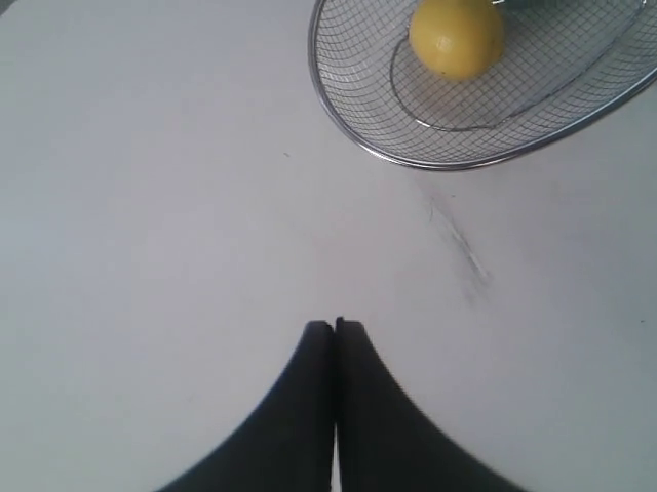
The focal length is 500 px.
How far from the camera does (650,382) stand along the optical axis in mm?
311

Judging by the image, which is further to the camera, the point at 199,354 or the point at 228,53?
the point at 228,53

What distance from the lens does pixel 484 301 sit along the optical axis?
1.150 feet

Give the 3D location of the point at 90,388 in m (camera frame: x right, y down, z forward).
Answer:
(-0.191, 0.134, 0.413)

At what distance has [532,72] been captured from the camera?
1.236 ft

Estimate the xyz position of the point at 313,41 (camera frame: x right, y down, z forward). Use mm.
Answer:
(-9, -128, 358)

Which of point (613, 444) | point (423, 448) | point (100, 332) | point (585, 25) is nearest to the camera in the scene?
point (423, 448)

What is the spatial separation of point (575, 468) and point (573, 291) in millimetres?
108

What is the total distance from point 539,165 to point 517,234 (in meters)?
0.052

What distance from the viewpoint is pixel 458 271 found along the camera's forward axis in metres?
0.360

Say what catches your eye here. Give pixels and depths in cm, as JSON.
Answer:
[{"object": "lemon", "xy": [457, 37], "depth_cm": 33.7}]

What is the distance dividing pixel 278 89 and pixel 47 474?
1.193 ft

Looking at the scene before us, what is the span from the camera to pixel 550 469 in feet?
1.035

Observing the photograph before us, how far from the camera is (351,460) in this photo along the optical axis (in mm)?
69

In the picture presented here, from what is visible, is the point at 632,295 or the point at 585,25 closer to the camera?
the point at 632,295

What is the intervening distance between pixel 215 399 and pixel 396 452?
13.61 inches

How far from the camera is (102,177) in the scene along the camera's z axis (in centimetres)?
45.8

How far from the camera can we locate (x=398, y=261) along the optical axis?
1.223 feet
